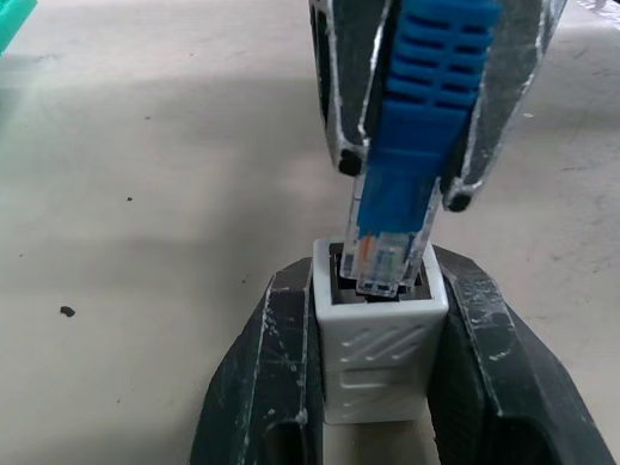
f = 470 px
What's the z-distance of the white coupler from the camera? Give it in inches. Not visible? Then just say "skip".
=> Close to 3.0 inches.
